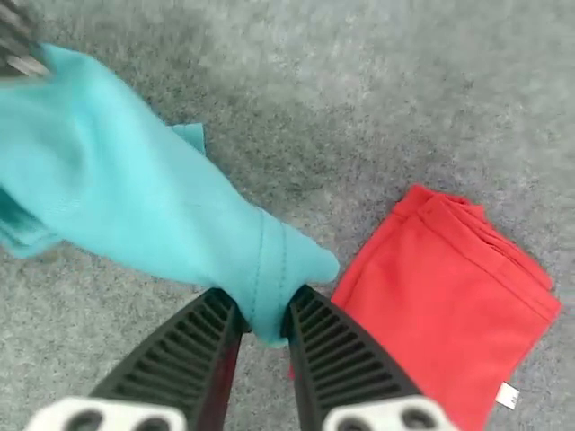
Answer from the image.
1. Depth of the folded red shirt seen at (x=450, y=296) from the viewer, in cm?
Roughly 29.3cm.
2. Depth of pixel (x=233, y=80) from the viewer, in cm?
Roughly 27.7cm.
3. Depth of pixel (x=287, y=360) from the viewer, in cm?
Roughly 29.5cm.
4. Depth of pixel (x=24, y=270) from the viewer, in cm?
Roughly 25.9cm.
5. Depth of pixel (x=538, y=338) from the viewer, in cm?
Roughly 30.9cm.
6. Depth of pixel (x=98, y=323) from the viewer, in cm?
Roughly 27.0cm.
